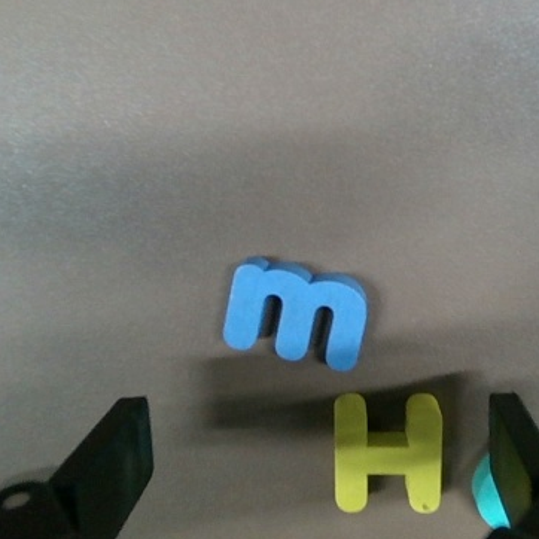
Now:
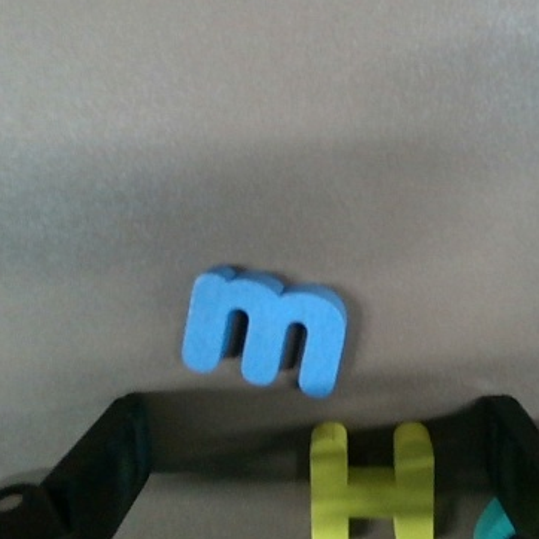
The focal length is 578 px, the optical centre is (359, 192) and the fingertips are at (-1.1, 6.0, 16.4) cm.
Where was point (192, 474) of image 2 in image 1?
[231, 434]
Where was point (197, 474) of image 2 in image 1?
[235, 434]
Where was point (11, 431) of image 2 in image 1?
[65, 401]
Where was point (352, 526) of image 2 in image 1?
[370, 482]
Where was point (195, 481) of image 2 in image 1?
[234, 440]
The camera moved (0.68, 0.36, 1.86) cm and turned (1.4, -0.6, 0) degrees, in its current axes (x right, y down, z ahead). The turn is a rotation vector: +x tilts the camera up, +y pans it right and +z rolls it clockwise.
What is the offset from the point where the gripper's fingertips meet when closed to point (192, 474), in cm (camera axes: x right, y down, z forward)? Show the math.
Match in image 1: (231, 434)
Lens distortion: small
Without the rotation = (231, 434) rotated by (-1.4, 0.6, 0) degrees = (236, 450)
Parallax in x = 236 - 192 = 44 px
Pixels from centre = 236 - 359 = -123 px
Depth = (focal length * move right - pixels from centre * move ahead) / parallax = (578 * 0.68 - (-123) * 1.86) / 44 = (393.04 - (-228.78)) / 44 = 621.82 / 44 = 14.1 cm
Right of the camera = (x - centre x) * depth / focal length = (192 - 359) * 14.1 / 578 = -4.1 cm
Down from the camera = (y - centre y) * depth / focal length = (474 - 192) * 14.1 / 578 = 6.9 cm
From the fingertips = (right, down, depth) - fingertips = (-4.1, 6.9, 14.1) - (-1.1, 6.0, 16.4) = (-3.0, 0.9, -2.3) cm
Would closing now pinch that exact spot? maybe
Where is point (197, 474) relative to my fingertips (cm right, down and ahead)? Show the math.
Match in image 1: (235, 434)
Lens distortion: small
Without the rotation = (235, 434) rotated by (-1.4, 0.6, 0) degrees = (240, 450)
Parallax in x = 240 - 197 = 43 px
Pixels from centre = 240 - 359 = -119 px
Depth = (focal length * move right - pixels from centre * move ahead) / parallax = (578 * 0.68 - (-119) * 1.86) / 43 = (393.04 - (-221.34)) / 43 = 614.38 / 43 = 14.3 cm
Right of the camera = (x - centre x) * depth / focal length = (197 - 359) * 14.3 / 578 = -4.0 cm
Down from the camera = (y - centre y) * depth / focal length = (474 - 192) * 14.3 / 578 = 7.0 cm
From the fingertips = (right, down, depth) - fingertips = (-4.0, 7.0, 14.3) - (-1.1, 6.0, 16.4) = (-2.9, 1.0, -2.1) cm
Would closing now pinch that exact spot? maybe
